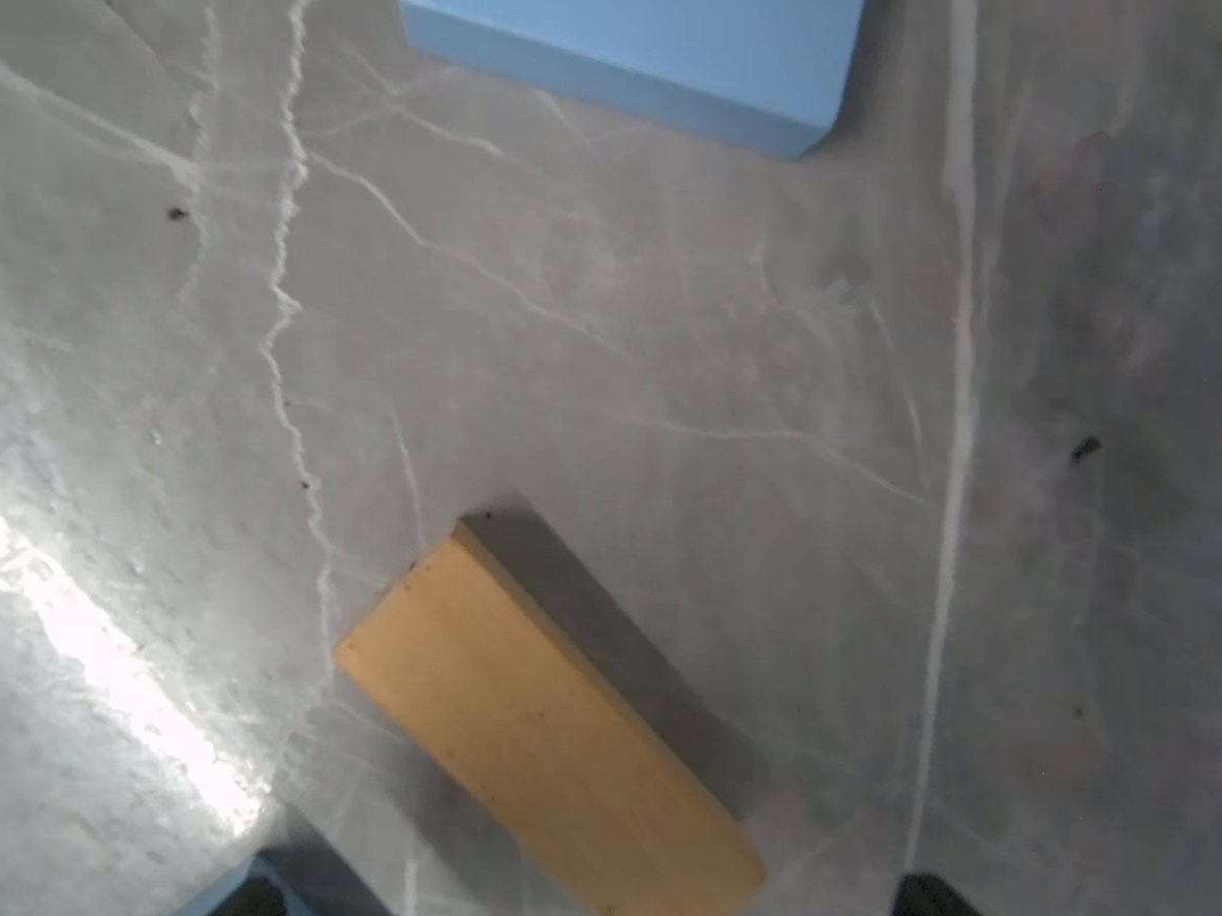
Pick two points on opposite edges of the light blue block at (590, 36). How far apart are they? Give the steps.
True size ≈ 6.2 cm
Opposite edges: (408, 36), (856, 36)
Size in pixels = 856 − 408 = 448 px
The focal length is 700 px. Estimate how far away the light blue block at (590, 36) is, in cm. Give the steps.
Distance from the camera = focal length × true size ÷ size in pixels = 700 × 6.2 ÷ 448 = 9.7 cm
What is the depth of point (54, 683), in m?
0.11
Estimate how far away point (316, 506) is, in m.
0.11
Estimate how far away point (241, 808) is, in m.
0.12
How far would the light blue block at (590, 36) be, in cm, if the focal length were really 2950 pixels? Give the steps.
Distance from the camera = focal length × true size ÷ size in pixels = 2950 × 6.2 ÷ 448 = 40.8 cm
